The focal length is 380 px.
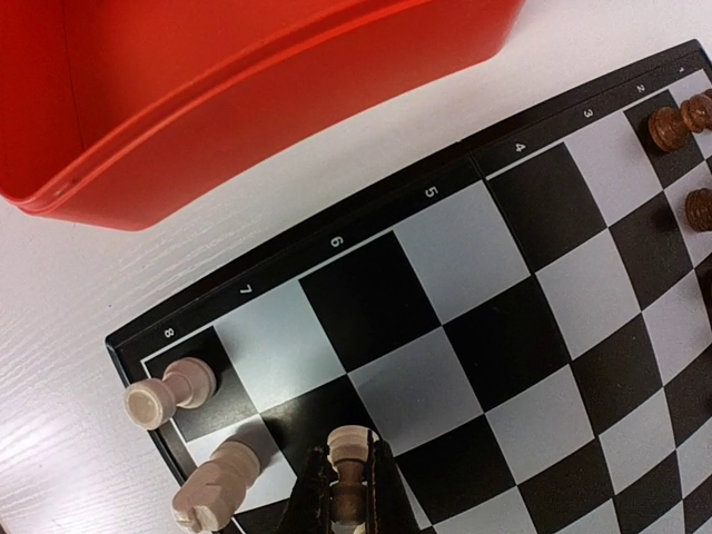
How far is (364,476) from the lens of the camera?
0.290ft

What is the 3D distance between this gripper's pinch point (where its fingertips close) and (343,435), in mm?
7

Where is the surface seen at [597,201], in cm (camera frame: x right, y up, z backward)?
(8.2, 2.1, -10.6)

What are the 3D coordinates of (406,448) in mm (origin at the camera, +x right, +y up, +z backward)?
(18, -57, -109)

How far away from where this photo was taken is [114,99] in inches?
5.34

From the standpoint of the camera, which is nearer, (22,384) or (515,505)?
(515,505)

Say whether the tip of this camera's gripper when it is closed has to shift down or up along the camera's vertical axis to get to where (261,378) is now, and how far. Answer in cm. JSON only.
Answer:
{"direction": "up", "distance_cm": 1.7}

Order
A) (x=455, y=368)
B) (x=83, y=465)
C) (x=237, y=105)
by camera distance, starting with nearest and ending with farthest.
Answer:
1. (x=237, y=105)
2. (x=455, y=368)
3. (x=83, y=465)

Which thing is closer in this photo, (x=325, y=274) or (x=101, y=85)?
(x=325, y=274)

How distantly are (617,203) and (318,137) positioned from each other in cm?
10.6

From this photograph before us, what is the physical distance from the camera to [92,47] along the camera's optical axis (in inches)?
5.45

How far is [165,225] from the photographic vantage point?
13.4 cm

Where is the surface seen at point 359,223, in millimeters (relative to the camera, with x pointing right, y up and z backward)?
(4, 13, -113)

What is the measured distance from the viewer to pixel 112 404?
5.31 inches

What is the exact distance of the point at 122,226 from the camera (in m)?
0.121

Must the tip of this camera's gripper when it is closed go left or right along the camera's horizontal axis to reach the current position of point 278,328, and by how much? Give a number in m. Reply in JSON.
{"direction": "left", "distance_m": 0.020}

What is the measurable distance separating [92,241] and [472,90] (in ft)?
0.533

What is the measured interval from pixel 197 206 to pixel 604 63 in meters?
0.174

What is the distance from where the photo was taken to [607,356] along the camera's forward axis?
0.341ft

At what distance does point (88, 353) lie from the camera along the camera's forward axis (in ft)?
0.447

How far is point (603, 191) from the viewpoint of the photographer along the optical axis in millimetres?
105

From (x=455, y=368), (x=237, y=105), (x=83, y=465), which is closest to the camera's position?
(x=237, y=105)

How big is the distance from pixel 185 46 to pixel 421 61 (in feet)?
0.327

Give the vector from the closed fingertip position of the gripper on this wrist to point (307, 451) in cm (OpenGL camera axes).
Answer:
(-1.2, -0.7, -1.9)

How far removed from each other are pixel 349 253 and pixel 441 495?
8.5 cm

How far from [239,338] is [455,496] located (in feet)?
0.288
